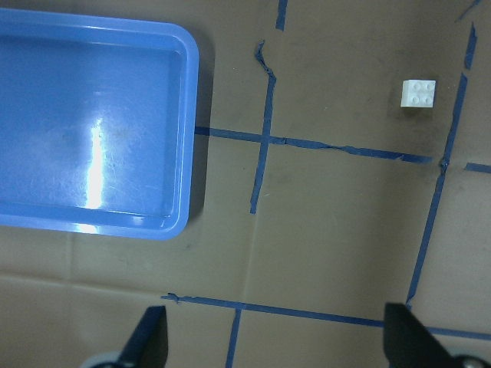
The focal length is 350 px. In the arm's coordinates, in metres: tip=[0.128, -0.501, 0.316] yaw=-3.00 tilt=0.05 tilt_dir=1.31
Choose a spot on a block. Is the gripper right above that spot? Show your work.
Block: at (418, 92)
Going straight down, the gripper lands at: (261, 194)
Offset right in the picture ≈ 0.193 m
Offset up in the picture ≈ 0.128 m
Picture right, in the arm's axes = (cos(yaw), sin(yaw)) = (cos(-3.00), sin(-3.00)) = (-0.990, -0.141)
Picture up, in the arm's axes = (-sin(yaw), cos(yaw)) = (0.141, -0.990)
Move = offset right × picture right + offset up × picture up = 0.193 × (-0.990, -0.141) + 0.128 × (0.141, -0.990) = (-0.173, -0.154) m
Target = tip + move = (0.128, -0.501) + (-0.173, -0.154) = (-0.045, -0.655) m
Distance to move = √((-0.173)² + (-0.154)²) = 0.232 m
Lined up (within 0.02 m)? 0.232 ≥ 0.02, so no
